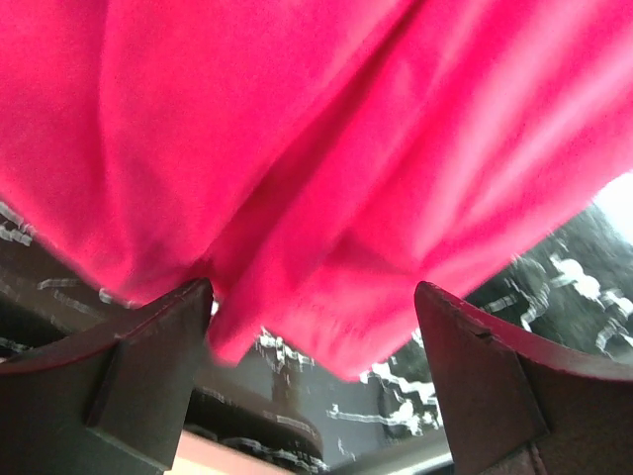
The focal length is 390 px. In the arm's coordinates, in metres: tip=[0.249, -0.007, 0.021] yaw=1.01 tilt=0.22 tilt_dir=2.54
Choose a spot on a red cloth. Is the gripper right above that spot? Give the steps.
Red cloth: pixel (317, 155)
Spot straight below the gripper: (312, 291)
Gap right in the picture ≈ 0.001 m
Gap up in the picture ≈ 0.055 m
Picture right, in the arm's axes = (cos(yaw), sin(yaw)) = (cos(1.01), sin(1.01)) = (0.532, 0.847)
Picture up, in the arm's axes = (-sin(yaw), cos(yaw)) = (-0.847, 0.532)
Move = gap right × picture right + gap up × picture up = 0.001 × (0.532, 0.847) + 0.055 × (-0.847, 0.532) = (-0.046, 0.030) m
Goal = tip + move = (0.249, -0.007) + (-0.046, 0.030) = (0.203, 0.023) m
Distance to move = √((-0.046)² + 0.030²) = 0.055 m
Lined up (within 0.02 m)? 0.055 ≥ 0.02, so no
